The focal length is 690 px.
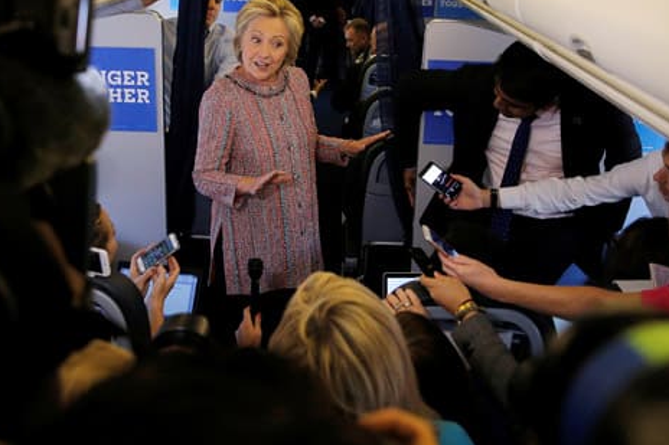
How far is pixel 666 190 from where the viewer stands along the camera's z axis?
2.17 m

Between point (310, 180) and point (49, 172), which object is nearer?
point (49, 172)

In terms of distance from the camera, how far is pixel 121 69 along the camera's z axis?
311 centimetres

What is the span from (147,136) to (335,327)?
2.28 m

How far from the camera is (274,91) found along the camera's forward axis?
8.80 ft

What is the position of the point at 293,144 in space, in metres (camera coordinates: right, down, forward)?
(-0.16, -0.30, 2.70)

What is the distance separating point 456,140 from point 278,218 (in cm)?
95

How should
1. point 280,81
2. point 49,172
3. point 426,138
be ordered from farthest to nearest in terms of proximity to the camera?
point 426,138 > point 280,81 > point 49,172

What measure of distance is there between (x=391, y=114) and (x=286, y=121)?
3.80ft

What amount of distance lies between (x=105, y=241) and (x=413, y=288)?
982mm

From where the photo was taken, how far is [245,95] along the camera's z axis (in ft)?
8.63

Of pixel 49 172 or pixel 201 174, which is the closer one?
pixel 49 172

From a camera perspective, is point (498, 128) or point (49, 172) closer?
point (49, 172)

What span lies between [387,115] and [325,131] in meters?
3.60

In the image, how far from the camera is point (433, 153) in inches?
142

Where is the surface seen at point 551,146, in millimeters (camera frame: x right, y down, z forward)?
(913, -322, 2855)

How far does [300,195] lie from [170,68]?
38.3 inches

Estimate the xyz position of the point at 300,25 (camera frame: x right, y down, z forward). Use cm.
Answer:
(-14, -80, 277)

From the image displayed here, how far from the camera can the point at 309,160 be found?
2.77 meters

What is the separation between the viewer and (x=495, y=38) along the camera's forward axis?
3.37m

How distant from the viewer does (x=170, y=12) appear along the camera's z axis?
21.5 feet

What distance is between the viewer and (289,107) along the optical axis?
107 inches

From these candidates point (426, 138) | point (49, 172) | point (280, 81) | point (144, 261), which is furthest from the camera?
point (426, 138)
